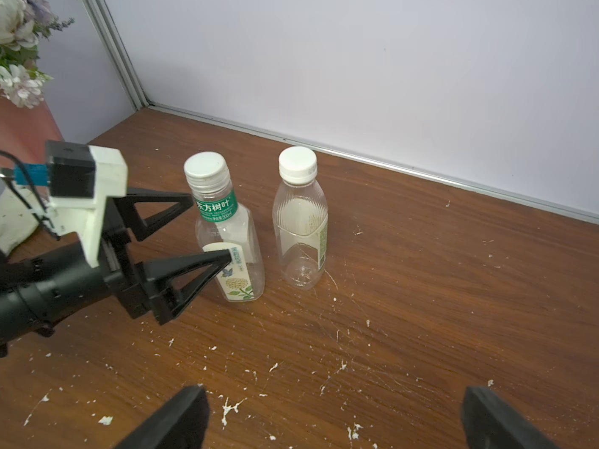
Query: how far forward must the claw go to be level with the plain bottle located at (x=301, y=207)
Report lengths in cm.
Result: Something like 25 cm.
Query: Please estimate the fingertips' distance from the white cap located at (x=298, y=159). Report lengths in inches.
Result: About 10 in from the white cap located at (x=298, y=159).
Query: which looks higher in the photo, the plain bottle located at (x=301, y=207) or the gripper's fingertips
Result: In the photo, the plain bottle located at (x=301, y=207) appears higher than the gripper's fingertips.
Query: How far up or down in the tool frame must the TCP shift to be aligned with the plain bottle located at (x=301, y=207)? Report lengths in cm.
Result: For the arm to point straight at the plain bottle located at (x=301, y=207), its up/down shift in the gripper's frame is 3 cm down.
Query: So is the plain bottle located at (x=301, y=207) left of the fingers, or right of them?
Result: Looks like left.
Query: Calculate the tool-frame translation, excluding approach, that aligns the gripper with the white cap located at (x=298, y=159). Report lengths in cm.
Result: To center the white cap located at (x=298, y=159) on the tool axis, the gripper moves 3 cm left and 2 cm up.
